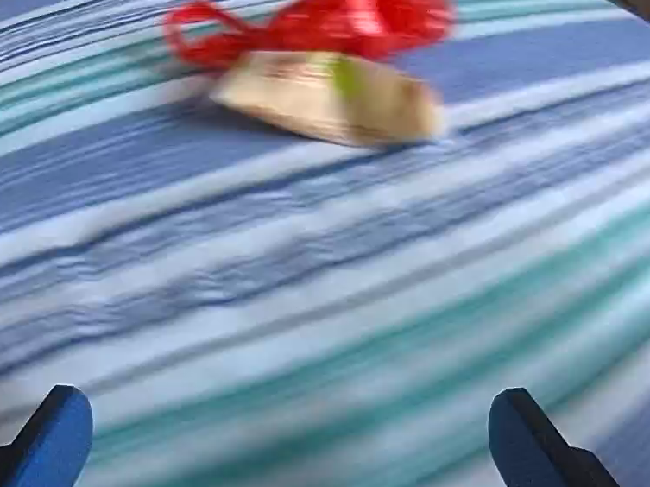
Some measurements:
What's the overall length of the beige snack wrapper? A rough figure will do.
86mm or so.
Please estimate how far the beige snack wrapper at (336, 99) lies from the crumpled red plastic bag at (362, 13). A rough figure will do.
approx 42mm
